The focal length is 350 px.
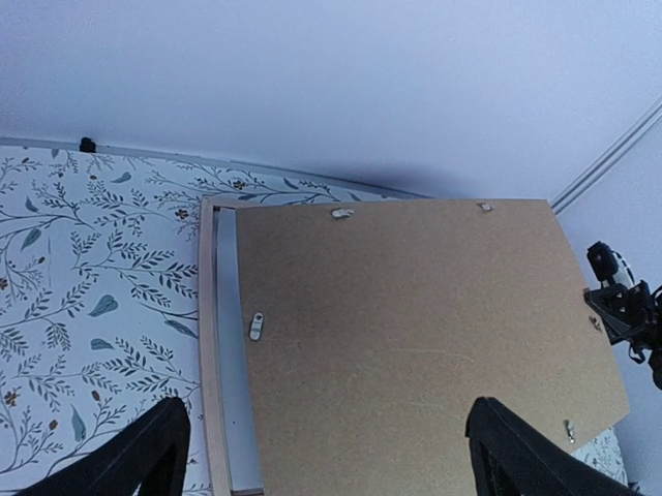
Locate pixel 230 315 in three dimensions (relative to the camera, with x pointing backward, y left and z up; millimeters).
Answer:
(-346, 100, -74)

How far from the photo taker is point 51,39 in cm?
26.2

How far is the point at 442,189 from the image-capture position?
0.644 m

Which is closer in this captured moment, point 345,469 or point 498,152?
point 345,469

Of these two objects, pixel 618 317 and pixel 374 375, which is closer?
pixel 374 375

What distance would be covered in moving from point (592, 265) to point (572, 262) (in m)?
0.086

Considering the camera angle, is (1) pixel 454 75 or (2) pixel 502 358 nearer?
(2) pixel 502 358

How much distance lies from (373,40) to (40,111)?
1.414 feet

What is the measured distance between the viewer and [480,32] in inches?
14.72

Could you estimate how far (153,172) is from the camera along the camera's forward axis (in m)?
0.401

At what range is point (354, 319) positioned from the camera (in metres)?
0.275

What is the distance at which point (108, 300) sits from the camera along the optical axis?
0.966 feet

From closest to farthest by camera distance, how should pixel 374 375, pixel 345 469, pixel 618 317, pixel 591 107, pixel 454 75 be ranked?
pixel 345 469
pixel 374 375
pixel 618 317
pixel 454 75
pixel 591 107

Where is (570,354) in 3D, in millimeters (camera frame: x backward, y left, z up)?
(-296, -254, -117)

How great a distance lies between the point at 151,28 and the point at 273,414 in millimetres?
389

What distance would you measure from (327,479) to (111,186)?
37.9cm

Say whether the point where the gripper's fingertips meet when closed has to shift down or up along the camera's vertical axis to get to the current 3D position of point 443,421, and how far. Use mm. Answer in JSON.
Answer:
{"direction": "down", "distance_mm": 86}

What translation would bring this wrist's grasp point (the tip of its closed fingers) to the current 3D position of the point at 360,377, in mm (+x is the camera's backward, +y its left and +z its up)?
(-156, -24, -49)

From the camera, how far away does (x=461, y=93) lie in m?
0.458

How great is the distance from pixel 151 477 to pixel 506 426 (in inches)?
3.74

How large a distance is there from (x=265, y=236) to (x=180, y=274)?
0.380 feet

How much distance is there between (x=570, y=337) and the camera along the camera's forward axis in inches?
12.10

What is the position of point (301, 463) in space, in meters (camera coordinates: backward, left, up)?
(-0.208, 0.018, -0.151)

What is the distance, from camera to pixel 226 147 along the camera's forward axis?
466 mm

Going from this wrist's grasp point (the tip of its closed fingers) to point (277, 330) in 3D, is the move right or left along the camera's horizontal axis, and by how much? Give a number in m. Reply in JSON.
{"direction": "left", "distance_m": 0.038}

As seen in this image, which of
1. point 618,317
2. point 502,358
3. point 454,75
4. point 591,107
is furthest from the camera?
point 591,107

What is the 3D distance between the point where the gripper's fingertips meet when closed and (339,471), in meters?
0.156
